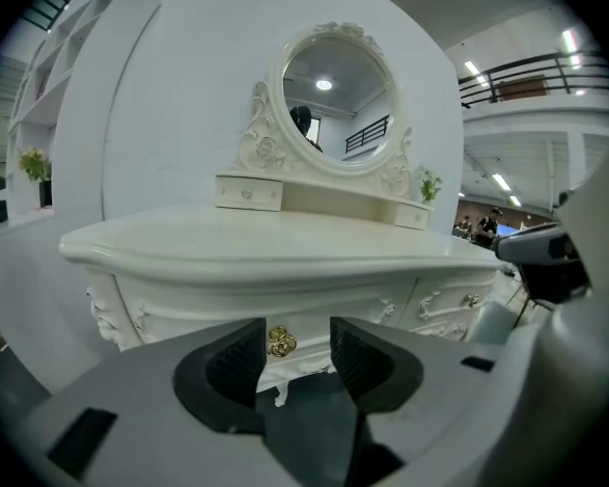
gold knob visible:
Yes
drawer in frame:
Yes
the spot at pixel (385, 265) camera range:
148 mm
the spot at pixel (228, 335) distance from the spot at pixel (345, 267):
101 mm
